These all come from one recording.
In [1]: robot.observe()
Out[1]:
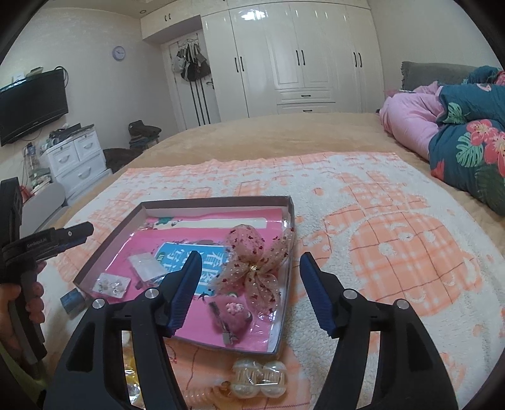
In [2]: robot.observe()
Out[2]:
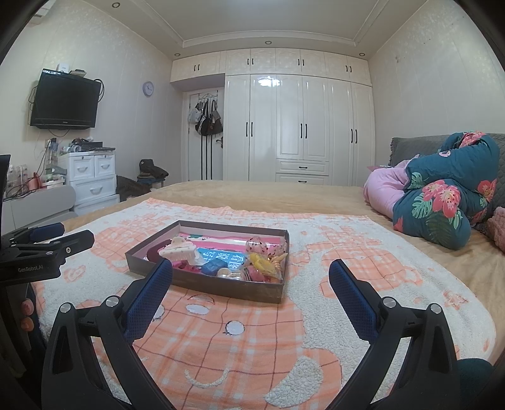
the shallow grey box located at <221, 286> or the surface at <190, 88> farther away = the surface at <190, 88>
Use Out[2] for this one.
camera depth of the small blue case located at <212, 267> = 12.8 in
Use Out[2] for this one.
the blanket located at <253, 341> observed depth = 7.6 in
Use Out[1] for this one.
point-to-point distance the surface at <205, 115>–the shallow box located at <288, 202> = 126.1 in
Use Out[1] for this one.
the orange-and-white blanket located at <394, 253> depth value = 7.9 in
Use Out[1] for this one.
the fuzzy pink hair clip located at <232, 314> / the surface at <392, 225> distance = 10.3 in
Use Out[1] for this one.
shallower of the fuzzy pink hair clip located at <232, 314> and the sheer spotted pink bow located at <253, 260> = the fuzzy pink hair clip
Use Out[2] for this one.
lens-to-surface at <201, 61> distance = 98.4 in
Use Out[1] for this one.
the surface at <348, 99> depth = 81.2 in
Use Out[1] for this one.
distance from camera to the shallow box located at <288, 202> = 11.2 in
